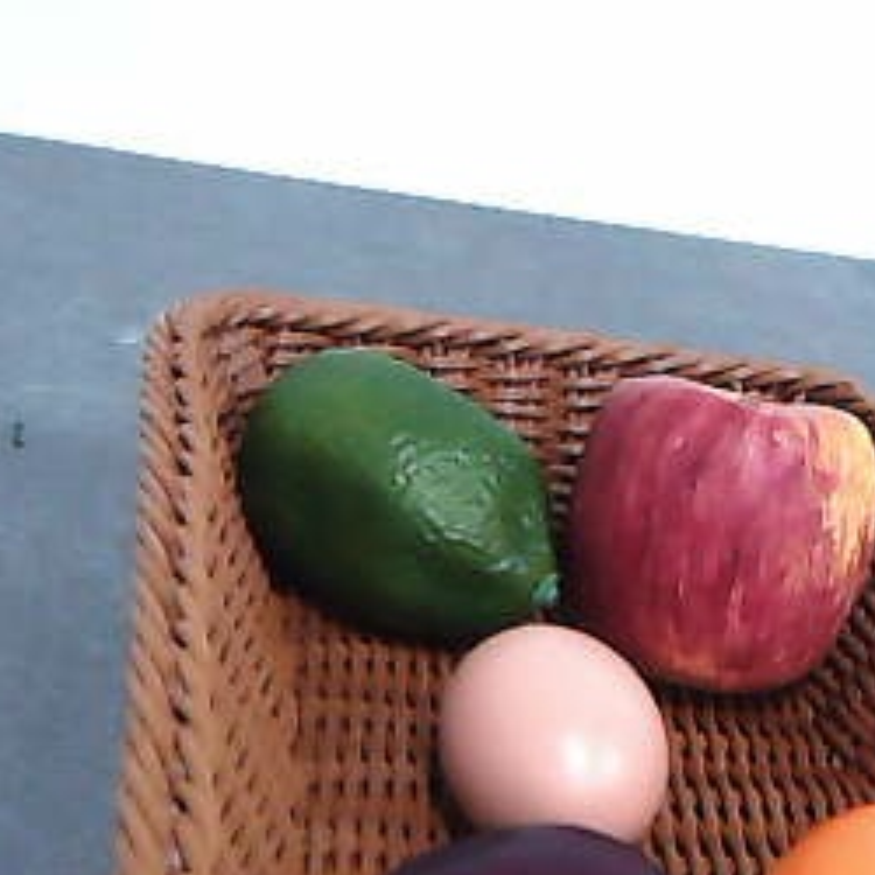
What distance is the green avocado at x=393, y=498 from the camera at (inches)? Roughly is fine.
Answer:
About 14 in
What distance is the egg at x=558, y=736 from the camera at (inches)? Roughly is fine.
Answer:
About 11 in
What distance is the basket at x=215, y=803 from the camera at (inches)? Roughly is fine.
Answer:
About 9 in
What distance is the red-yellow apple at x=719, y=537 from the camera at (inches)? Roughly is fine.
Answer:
About 13 in
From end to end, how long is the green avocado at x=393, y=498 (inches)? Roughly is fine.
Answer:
About 3 in
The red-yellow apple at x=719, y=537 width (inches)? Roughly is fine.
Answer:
About 3 in
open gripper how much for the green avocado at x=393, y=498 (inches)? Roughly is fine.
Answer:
About 2 in
